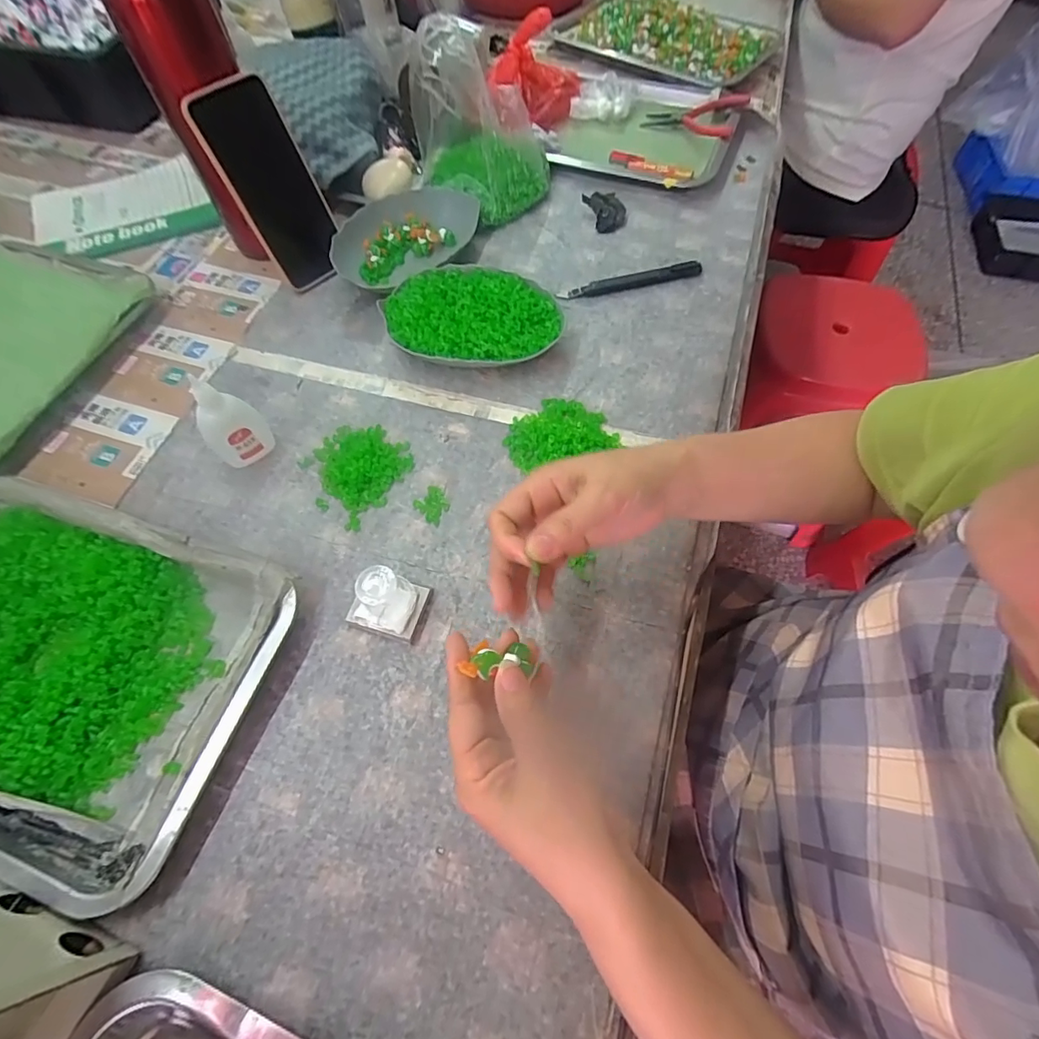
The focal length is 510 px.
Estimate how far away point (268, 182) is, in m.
0.47
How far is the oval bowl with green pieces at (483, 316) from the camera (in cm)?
47.8
